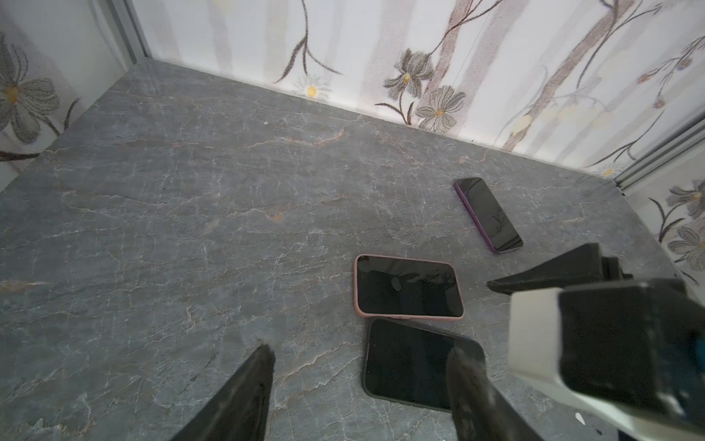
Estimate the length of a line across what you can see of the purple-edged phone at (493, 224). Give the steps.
Real size ~ 14.3 cm
Endpoints: (466, 178), (509, 250)
Size in the image = sqrt((509 - 466)**2 + (250 - 178)**2) = 84 px
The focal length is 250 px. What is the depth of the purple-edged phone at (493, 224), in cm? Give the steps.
Distance = focal length * real size / size in the image = 250 * 14.3 / 84 = 42.6 cm
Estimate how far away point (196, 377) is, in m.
0.226
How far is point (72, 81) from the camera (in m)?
0.360
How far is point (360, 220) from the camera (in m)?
0.369
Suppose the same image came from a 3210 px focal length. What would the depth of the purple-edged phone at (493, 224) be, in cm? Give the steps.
Distance = focal length * real size / size in the image = 3210 * 14.3 / 84 = 546.5 cm
